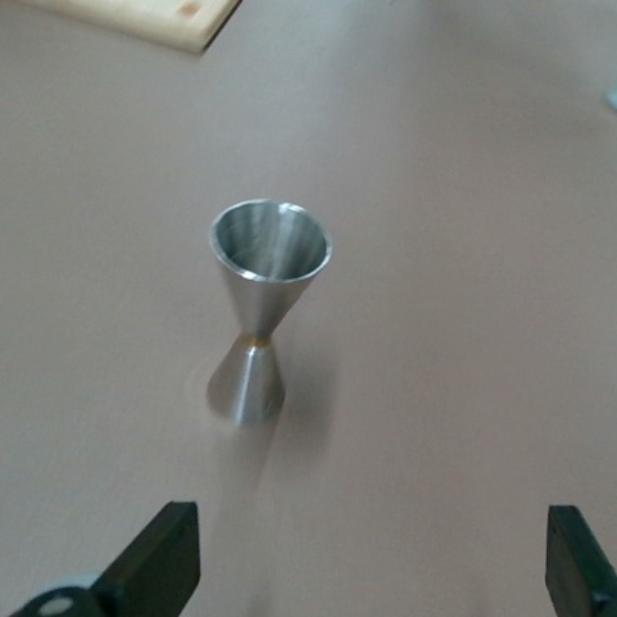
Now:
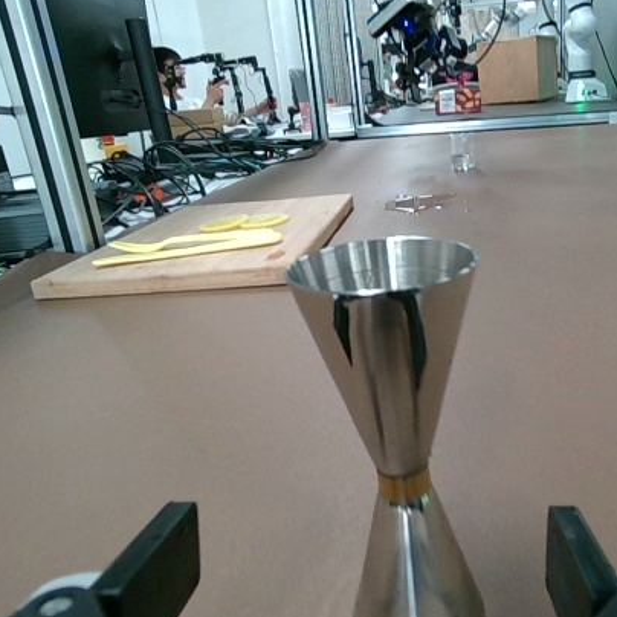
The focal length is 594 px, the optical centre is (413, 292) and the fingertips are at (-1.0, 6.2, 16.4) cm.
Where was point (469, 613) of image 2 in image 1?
[275, 400]
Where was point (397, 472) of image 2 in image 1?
[255, 333]
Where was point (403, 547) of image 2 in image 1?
[245, 370]
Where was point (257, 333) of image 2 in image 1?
[162, 109]
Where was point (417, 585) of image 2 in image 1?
[248, 389]
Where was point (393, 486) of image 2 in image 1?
[248, 339]
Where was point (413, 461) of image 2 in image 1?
[263, 333]
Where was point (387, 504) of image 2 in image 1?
[242, 348]
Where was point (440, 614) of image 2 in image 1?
[258, 402]
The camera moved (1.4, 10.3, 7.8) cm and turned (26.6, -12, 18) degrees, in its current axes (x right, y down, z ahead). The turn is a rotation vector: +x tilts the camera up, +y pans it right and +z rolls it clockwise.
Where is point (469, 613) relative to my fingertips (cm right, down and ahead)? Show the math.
In image 1: (275, 400)
Lens distortion: small
With the camera's turn undone = (275, 400) rotated by (-26.6, 12, -18) degrees = (483, 756)
Disparity in y = 756 − 613 = 143 px
Pixels from centre = 756 − 292 = 464 px
Depth = (focal length × move down − pixels from centre × move ahead) ÷ disparity = (594 × 10.3 − 464 × 7.8) ÷ 143 = (6118.2 − 3619.2) ÷ 143 = 2499 ÷ 143 = 17.5 cm
Right of the camera ≈ 1.7 cm
Down from the camera ≈ 9.6 cm
From the fingertips = (right, down, depth) − fingertips = (1.7, 9.6, 17.5) − (-1.0, 6.2, 16.4) = (2.7, 3.4, 1.1) cm
Between the fingers? no
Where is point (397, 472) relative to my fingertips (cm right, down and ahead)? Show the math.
In image 1: (255, 333)
Lens distortion: small
With the camera's turn undone = (255, 333) rotated by (-26.6, 12, -18) degrees = (438, 668)
Disparity in y = 668 − 472 = 196 px
Pixels from centre = 668 − 292 = 376 px
Depth = (focal length × move down − pixels from centre × move ahead) ÷ disparity = (594 × 10.3 − 376 × 7.8) ÷ 196 = (6118.2 − 2932.8) ÷ 196 = 3185.4 ÷ 196 = 16.3 cm
Right of the camera = (x − centre x) × depth ÷ focal length = (397 − 413) × 16.3 ÷ 594 = -0.4 cm
Down from the camera = (y − centre y) × depth ÷ focal length = (472 − 292) × 16.3 ÷ 594 = 4.9 cm
From the fingertips = (right, down, depth) − fingertips = (-0.4, 4.9, 16.3) − (-1.0, 6.2, 16.4) = (0.6, -1.3, -0.1) cm
Between the fingers? maybe
